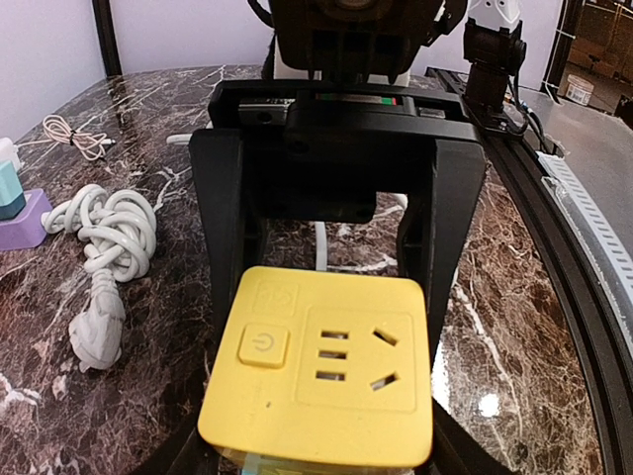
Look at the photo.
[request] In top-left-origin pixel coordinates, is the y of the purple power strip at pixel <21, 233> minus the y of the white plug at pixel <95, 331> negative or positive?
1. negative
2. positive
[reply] 1
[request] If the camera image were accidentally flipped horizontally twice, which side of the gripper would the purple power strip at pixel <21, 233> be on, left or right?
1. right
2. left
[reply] 2
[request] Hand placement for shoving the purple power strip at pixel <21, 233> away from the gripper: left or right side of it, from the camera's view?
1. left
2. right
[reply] 2
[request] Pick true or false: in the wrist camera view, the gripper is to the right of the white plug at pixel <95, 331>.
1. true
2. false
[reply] 1
